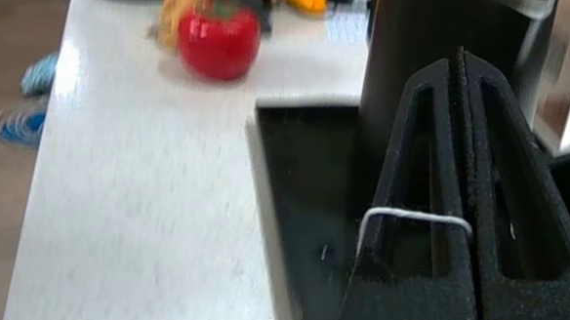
please estimate depth for pixel x=193, y=41
59.7 cm, roughly.
I'm trying to figure out if the spot seen at x=451, y=28 or pixel x=356, y=11 is closer to the camera. Which?
That's the spot seen at x=451, y=28.
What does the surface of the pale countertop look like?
It looks smooth and slightly glossy, with faint pale mottling.
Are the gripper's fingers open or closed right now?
The gripper looks closed, with its two black fingers together.
Now find how far pixel x=49, y=165 is from pixel x=145, y=120.
About 8.8 cm.
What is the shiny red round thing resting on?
the white countertop
Along the viewing direction, how far away is pixel x=145, y=120?
Close to 56.3 cm.
